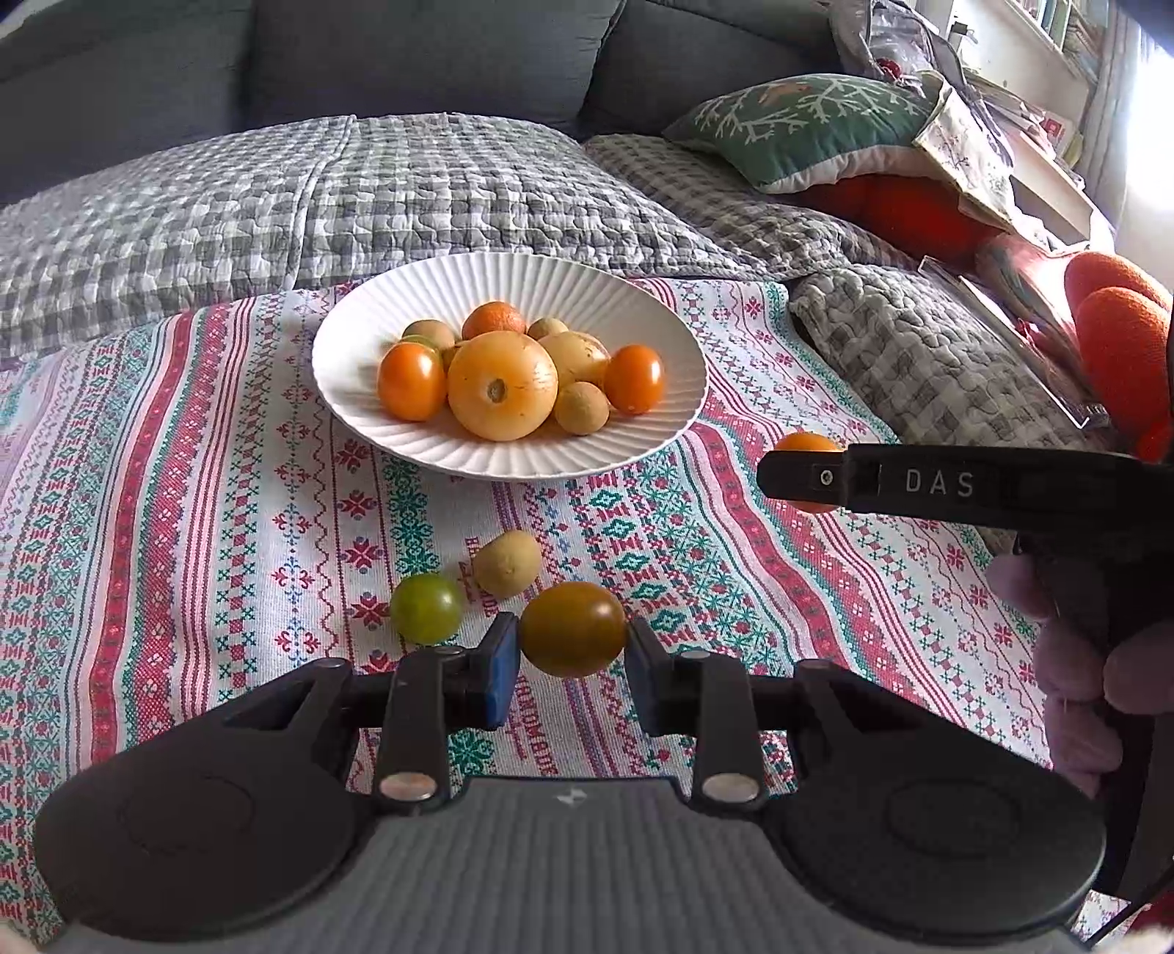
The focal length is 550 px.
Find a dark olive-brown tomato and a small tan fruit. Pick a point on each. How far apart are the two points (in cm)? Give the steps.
Dark olive-brown tomato: pixel (572, 628), depth ~ 14.5 cm
Small tan fruit: pixel (507, 563), depth ~ 21.1 cm
Gap in the image plane ~ 2.7 cm
Depth gap = 21.1 - 14.5 = 6.6 cm
Distance = sqrt(gap in the image plane**2 + depth gap**2) = sqrt(2.7**2 + 6.6**2) = 7.1 cm
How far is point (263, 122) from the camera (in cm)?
60.1
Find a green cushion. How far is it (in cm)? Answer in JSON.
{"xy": [807, 125], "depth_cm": 44.6}
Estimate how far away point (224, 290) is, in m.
0.32
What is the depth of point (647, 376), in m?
0.26
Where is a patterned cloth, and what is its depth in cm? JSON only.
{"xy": [220, 477], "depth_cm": 23.0}
